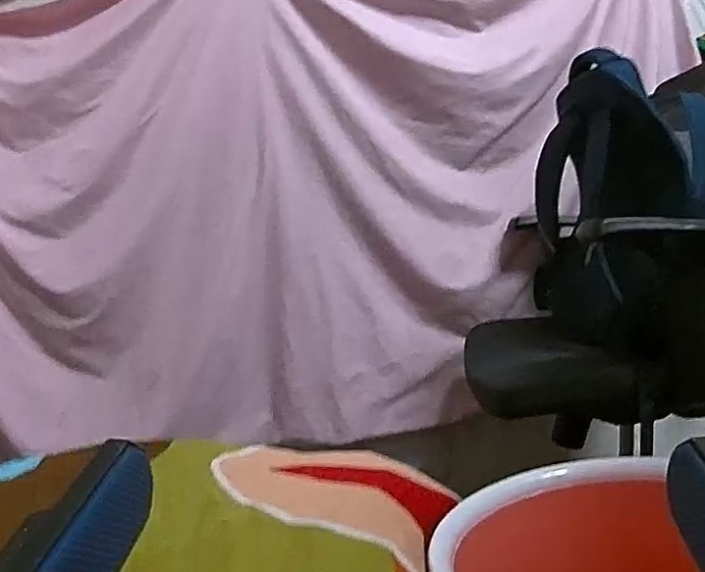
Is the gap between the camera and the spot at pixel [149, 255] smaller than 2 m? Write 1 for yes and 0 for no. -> 1
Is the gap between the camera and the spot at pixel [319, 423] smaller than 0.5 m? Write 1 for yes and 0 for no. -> 0
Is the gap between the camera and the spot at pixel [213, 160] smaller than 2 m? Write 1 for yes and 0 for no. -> 1
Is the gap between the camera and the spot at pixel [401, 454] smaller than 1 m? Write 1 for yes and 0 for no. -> 0
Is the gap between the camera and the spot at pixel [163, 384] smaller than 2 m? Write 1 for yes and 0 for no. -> 1
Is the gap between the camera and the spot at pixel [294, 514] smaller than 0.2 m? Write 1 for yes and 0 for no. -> 0
